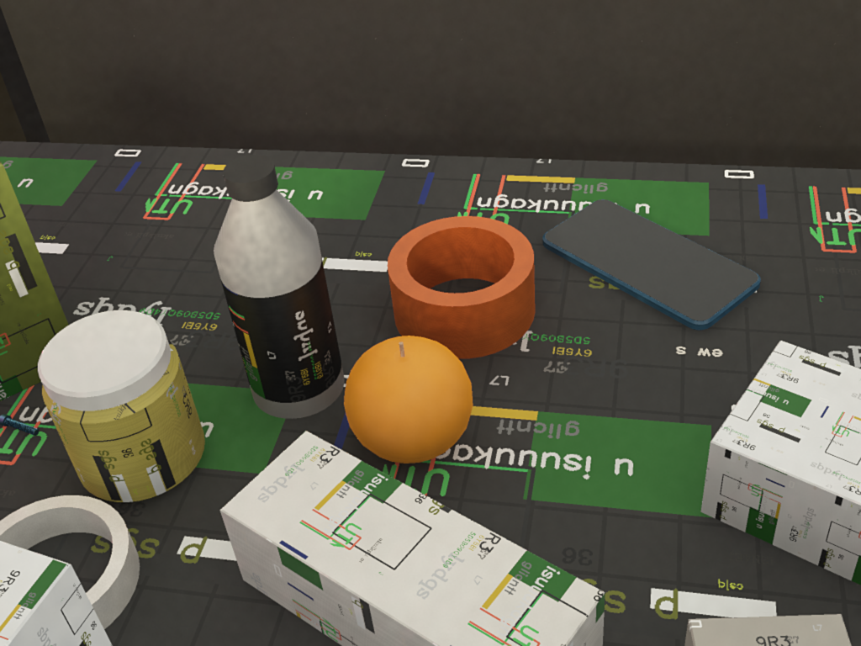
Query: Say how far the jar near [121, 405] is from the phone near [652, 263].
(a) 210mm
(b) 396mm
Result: b
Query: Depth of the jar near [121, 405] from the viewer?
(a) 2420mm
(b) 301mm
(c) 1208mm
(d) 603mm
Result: d
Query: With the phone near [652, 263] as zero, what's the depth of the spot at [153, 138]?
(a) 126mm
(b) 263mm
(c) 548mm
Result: c
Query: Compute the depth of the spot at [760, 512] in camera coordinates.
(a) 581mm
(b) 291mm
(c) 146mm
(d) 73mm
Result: a
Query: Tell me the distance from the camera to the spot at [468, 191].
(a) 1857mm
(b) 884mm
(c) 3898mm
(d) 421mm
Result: b
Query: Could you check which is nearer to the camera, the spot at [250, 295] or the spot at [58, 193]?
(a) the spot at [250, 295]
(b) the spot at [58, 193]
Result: a
